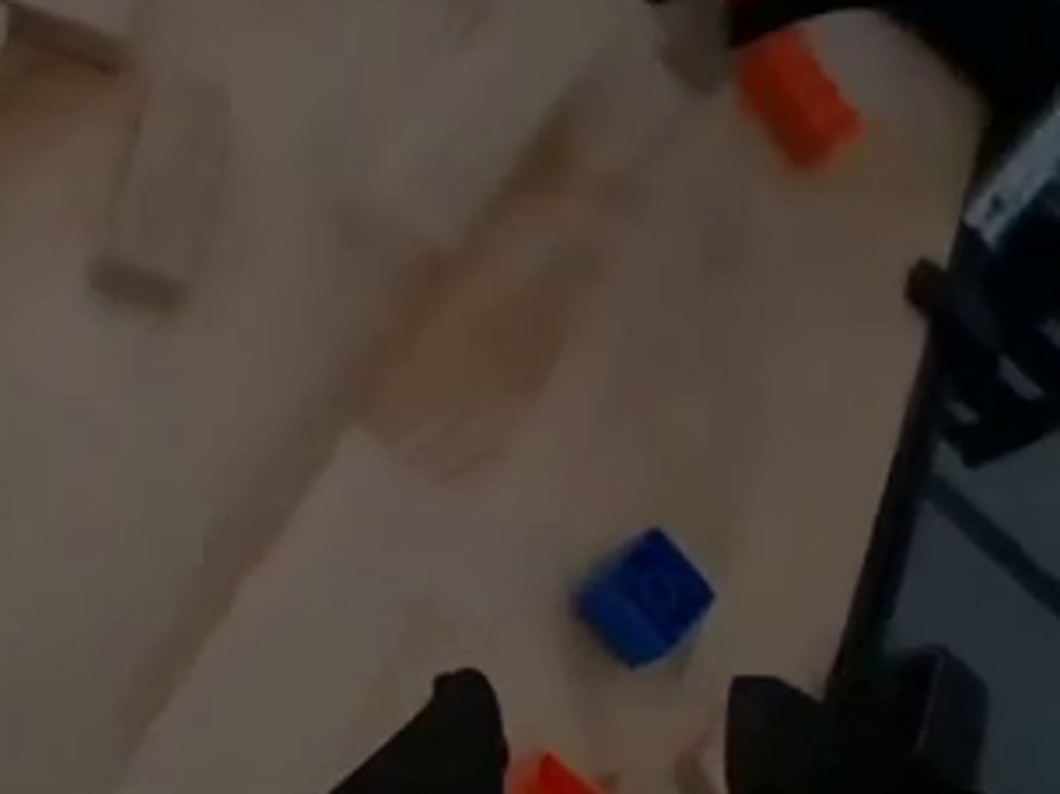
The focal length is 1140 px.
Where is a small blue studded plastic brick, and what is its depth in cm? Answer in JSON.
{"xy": [645, 596], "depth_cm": 35.9}
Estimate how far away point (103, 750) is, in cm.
28.2
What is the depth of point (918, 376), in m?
0.51
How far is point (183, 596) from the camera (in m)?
0.31
